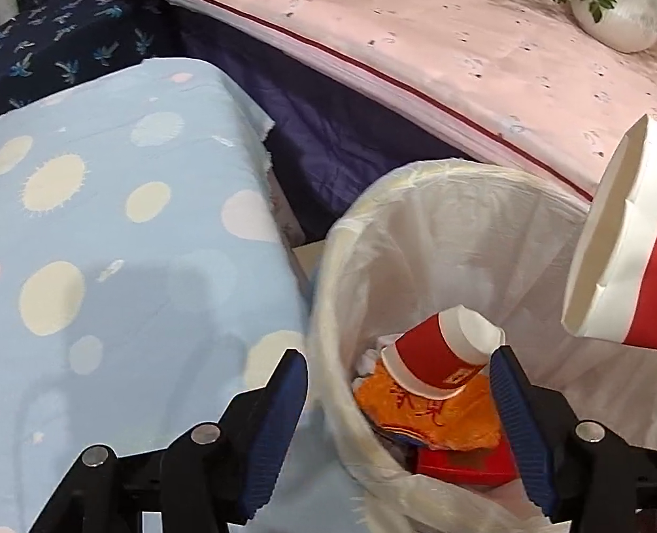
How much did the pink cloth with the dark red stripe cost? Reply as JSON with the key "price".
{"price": "cannot tell from the photo"}
Roughly how far is the orange wrapper at (427, 419) from the blue dotted bench at (68, 249) in the actual scene?
That's roughly 29.4 centimetres.
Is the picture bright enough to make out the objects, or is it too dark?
Bright enough
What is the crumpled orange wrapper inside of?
The orange wrapper is inside the bin with the pale plastic liner.
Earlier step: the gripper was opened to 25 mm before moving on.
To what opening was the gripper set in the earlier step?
The gripper was opened to 25 mm.
